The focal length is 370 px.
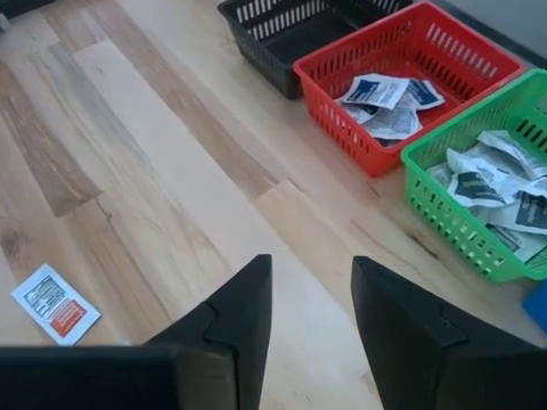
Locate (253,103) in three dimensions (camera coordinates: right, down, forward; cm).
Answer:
(-1.9, -9.7, 35.4)

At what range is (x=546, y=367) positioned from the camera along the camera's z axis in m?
0.039

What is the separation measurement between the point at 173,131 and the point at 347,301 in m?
0.212

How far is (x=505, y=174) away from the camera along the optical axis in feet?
0.891

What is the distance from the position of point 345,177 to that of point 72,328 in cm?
23.3

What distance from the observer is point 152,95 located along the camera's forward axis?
364 mm

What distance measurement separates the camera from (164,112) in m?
0.352

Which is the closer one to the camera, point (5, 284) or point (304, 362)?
point (304, 362)

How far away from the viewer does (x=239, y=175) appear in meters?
0.313

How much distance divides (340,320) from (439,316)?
0.635 ft

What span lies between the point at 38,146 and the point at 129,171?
94mm

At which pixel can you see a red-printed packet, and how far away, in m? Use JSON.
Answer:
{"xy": [55, 303], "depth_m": 0.260}

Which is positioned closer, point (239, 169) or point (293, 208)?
point (293, 208)

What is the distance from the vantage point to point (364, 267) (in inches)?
3.77

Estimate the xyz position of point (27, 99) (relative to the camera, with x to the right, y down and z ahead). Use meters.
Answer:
(-0.243, -0.104, 0.366)

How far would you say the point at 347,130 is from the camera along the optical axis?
28.7cm

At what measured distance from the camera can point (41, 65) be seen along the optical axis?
1.281ft

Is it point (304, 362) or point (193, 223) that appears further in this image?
point (193, 223)
